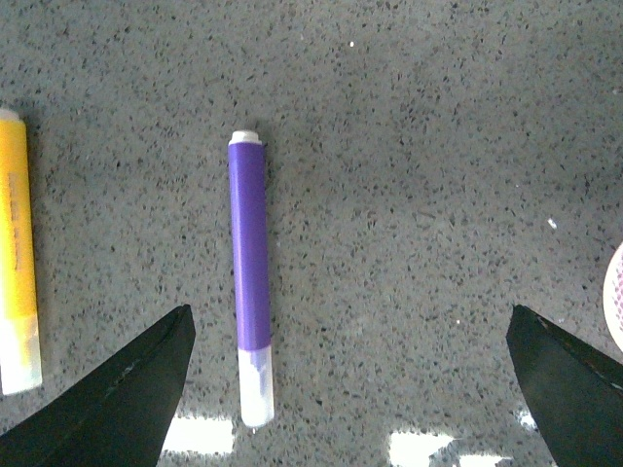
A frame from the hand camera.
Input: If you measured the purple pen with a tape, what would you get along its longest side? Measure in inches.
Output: 5.4 inches
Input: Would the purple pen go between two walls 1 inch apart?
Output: yes
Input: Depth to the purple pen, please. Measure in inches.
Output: 6.7 inches
